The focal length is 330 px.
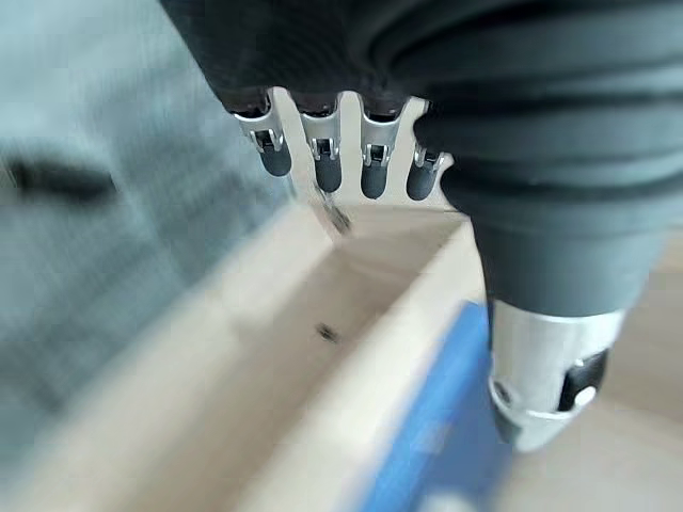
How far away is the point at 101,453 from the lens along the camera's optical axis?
0.52 metres

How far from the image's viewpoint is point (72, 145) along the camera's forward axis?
0.47 meters

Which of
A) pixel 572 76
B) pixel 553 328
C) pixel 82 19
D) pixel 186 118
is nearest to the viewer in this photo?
pixel 572 76

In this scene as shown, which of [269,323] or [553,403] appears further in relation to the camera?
[269,323]

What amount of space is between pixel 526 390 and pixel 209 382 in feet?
1.99

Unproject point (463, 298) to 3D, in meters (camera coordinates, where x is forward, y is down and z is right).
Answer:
(0.349, 0.024, 0.120)

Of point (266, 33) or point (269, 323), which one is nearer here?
point (266, 33)

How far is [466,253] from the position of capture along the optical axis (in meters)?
0.35

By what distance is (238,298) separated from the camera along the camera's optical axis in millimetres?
597

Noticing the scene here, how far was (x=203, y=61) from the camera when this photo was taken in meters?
0.08

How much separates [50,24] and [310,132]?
52.4cm

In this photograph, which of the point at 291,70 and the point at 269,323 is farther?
the point at 269,323

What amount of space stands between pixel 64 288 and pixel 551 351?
646mm

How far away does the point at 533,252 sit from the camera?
0.06 m

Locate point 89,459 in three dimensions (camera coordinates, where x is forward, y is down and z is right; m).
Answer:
(0.510, 0.281, -0.397)

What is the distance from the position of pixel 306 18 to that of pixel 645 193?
0.06 m

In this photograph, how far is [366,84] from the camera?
0.251 ft

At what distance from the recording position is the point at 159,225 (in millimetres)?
567

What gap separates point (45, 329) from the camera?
50.4cm

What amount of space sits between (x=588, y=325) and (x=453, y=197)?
0.117ft

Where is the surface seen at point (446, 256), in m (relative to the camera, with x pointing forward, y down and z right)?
(0.340, -0.019, 0.100)

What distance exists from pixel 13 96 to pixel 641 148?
2.096 ft

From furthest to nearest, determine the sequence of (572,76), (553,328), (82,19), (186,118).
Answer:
(186,118)
(82,19)
(553,328)
(572,76)
